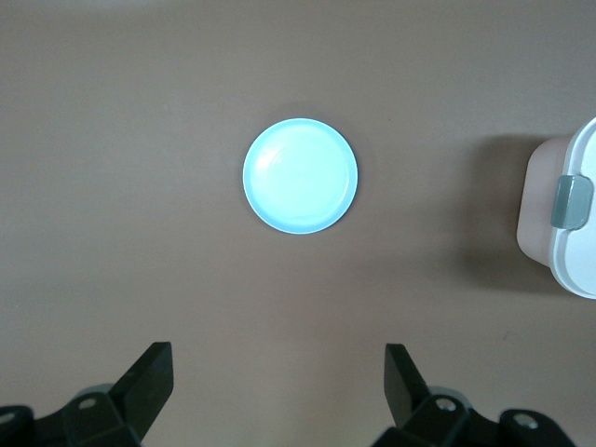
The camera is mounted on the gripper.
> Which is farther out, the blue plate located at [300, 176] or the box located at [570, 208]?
the blue plate
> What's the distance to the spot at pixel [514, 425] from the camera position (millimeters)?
94 mm
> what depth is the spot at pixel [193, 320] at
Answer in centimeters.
64.4 cm
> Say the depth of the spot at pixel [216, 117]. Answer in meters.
0.592 m
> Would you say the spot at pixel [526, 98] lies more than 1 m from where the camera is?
no
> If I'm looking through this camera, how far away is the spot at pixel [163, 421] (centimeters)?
67.7 cm
